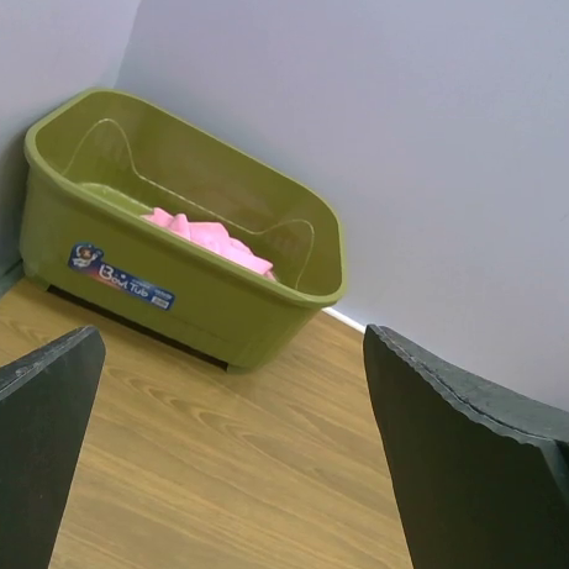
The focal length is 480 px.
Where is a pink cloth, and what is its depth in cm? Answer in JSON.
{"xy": [211, 236], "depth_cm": 68.0}
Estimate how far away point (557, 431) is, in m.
0.066
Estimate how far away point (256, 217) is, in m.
0.741
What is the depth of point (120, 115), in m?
0.663
